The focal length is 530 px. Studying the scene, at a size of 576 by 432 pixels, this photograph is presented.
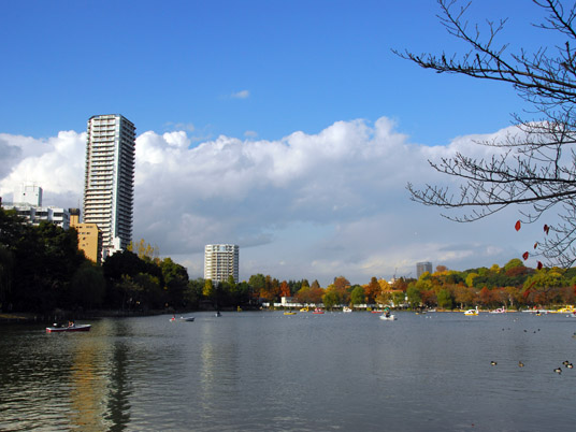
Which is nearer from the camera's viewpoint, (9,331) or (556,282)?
(556,282)

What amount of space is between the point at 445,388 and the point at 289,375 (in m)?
6.90

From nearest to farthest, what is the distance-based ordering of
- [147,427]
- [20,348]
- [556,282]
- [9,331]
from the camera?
1. [556,282]
2. [147,427]
3. [20,348]
4. [9,331]

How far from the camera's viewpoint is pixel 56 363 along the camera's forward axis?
26663mm

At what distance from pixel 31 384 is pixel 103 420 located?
7448 millimetres

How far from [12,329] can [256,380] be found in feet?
128

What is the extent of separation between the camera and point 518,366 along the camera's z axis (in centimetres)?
2727

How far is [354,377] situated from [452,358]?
1048 centimetres

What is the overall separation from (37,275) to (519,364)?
57.5 m

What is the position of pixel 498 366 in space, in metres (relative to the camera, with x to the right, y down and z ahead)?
(10.74, 7.72, 27.07)

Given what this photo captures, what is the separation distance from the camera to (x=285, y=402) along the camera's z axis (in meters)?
17.7

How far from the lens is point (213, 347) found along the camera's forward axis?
37614 millimetres

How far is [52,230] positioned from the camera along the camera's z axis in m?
70.8

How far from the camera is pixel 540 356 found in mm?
32595

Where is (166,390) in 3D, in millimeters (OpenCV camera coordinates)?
(-4478, 6409, 19413)

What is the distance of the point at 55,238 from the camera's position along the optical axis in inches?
2773

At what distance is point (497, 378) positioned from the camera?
23.1 metres

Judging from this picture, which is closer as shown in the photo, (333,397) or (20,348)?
(333,397)

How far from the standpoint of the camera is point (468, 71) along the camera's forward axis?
22.1ft

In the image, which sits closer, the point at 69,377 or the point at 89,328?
the point at 69,377

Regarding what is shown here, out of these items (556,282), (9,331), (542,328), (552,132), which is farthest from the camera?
(542,328)

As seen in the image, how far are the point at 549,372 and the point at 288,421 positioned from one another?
16.0 metres

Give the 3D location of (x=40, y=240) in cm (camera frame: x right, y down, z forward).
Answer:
(-3183, 311, 6793)
